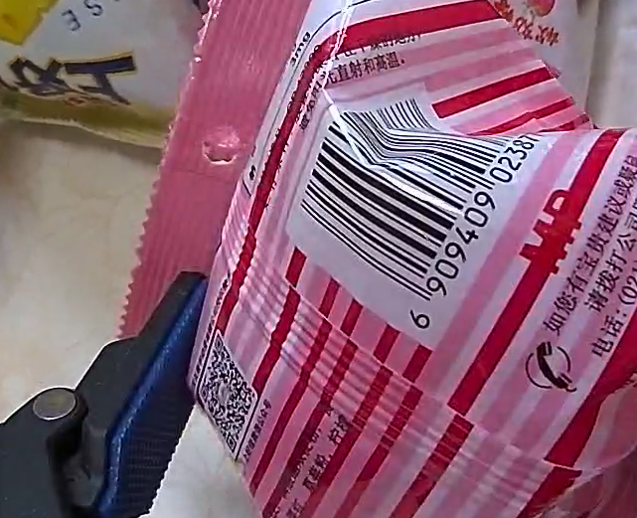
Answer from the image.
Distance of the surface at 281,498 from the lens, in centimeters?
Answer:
Around 9cm.
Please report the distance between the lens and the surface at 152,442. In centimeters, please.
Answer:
Around 9cm.
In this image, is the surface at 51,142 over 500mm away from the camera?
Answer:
No.
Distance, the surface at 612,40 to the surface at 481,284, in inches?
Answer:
Around 5in.
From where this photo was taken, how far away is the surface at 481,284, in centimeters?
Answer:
Around 7cm.
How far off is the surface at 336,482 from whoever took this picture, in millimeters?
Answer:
Around 84mm.
